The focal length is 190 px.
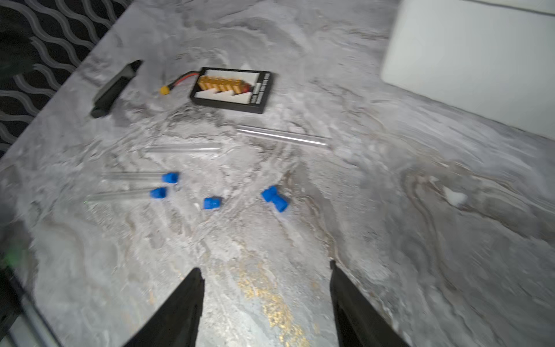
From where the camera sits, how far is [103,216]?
0.327 meters

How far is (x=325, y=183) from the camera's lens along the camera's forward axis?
10.38 inches

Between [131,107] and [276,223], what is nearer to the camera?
[276,223]

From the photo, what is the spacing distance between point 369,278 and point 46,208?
1.808 feet

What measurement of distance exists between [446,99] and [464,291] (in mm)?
213

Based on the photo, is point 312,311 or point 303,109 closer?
point 312,311

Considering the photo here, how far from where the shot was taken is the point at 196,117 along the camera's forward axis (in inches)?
14.01

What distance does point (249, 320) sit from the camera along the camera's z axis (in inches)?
9.03

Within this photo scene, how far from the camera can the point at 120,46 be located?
49.3cm

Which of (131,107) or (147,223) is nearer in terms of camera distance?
(147,223)

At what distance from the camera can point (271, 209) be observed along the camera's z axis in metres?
0.268

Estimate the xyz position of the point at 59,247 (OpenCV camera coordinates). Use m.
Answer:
(-0.351, 0.121, 0.326)

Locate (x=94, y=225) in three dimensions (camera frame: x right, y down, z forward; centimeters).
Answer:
(-29.1, 8.6, 32.5)

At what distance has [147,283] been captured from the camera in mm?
272

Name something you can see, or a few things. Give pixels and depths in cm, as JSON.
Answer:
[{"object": "desk", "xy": [420, 241], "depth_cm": 21.8}]

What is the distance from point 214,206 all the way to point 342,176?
0.183 m

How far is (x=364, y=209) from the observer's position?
242 millimetres

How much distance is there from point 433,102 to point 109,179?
0.534 meters
